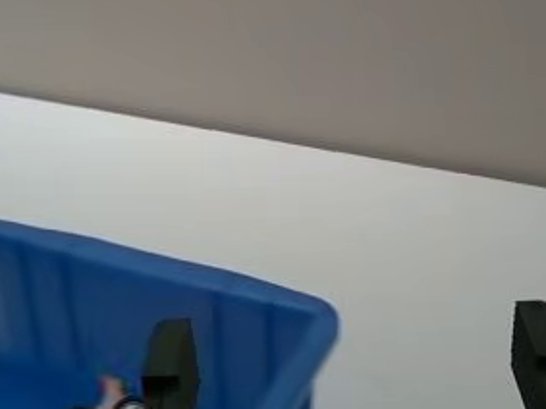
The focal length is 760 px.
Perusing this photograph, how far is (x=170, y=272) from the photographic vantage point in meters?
0.322

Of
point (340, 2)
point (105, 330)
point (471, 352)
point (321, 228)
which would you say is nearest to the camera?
point (105, 330)

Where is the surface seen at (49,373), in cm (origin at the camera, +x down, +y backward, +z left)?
(7.8, -37.2, 10.4)

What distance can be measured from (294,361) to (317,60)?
0.321m

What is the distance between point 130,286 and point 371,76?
27.8cm

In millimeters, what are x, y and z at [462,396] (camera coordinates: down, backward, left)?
(90, -359, -89)

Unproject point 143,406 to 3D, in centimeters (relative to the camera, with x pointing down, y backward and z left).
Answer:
(3.8, -14.9, 2.4)

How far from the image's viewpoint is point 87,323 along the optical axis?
353mm

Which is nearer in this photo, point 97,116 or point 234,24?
point 234,24

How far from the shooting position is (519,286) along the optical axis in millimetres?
427

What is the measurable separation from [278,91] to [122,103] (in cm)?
14.3

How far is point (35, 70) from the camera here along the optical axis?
65.9 cm

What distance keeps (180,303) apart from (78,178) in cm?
24.6

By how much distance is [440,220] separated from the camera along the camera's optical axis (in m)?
0.486

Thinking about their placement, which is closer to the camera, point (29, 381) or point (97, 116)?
point (29, 381)

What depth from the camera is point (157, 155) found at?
57.1cm

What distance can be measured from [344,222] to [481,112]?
0.424 feet

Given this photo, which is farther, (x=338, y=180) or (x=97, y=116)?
(x=97, y=116)

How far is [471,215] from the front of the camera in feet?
1.613

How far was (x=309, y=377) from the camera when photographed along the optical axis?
0.273 metres

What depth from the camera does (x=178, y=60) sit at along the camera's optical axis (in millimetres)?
599

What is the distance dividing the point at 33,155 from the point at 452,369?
0.351 m

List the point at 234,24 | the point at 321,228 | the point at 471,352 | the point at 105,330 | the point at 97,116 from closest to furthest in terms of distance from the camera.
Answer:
the point at 105,330 < the point at 471,352 < the point at 321,228 < the point at 234,24 < the point at 97,116
